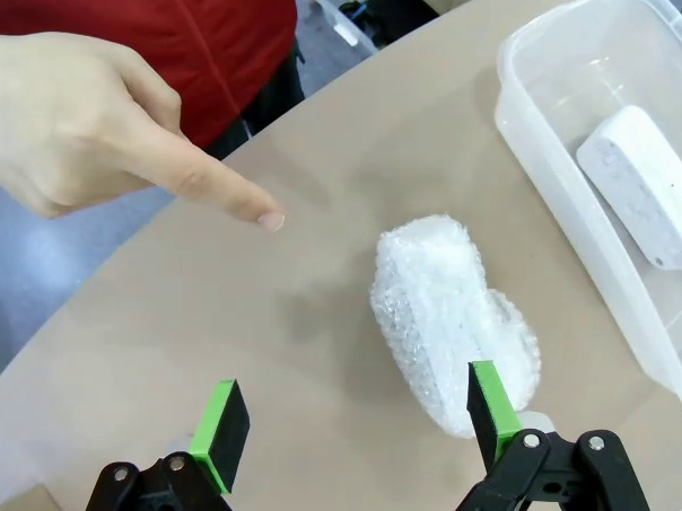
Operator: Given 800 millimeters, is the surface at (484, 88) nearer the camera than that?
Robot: Yep
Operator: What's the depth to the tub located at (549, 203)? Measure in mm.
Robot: It's about 303 millimeters away.
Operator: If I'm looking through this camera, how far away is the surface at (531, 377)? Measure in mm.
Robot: Looks like 239 millimeters.
